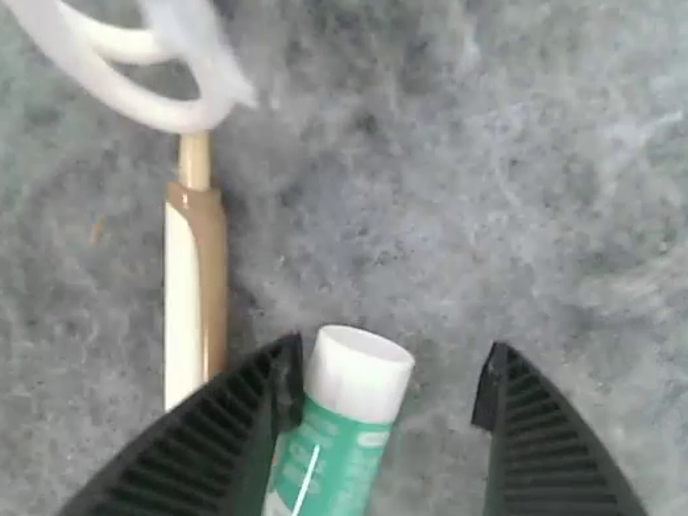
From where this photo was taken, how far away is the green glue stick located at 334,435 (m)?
0.123
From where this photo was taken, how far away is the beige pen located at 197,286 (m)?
0.121
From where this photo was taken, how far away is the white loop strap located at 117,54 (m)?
0.117
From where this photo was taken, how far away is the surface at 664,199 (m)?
0.130
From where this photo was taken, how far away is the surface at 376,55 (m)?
0.121
